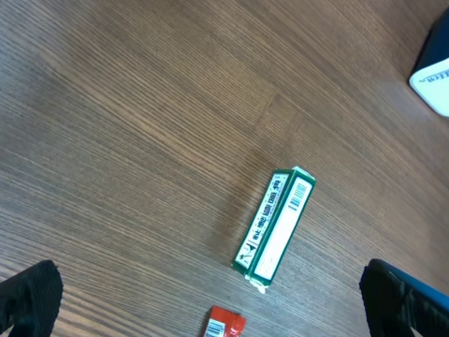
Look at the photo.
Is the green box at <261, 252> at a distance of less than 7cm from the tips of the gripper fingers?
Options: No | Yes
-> No
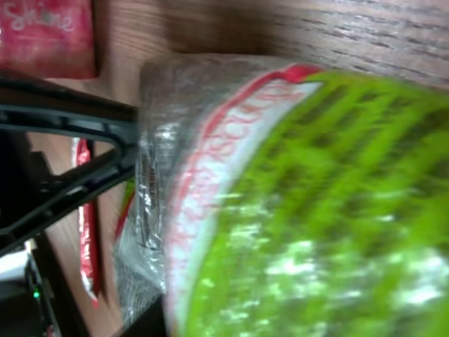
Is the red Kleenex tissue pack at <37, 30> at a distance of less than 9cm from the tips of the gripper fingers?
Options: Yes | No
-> No
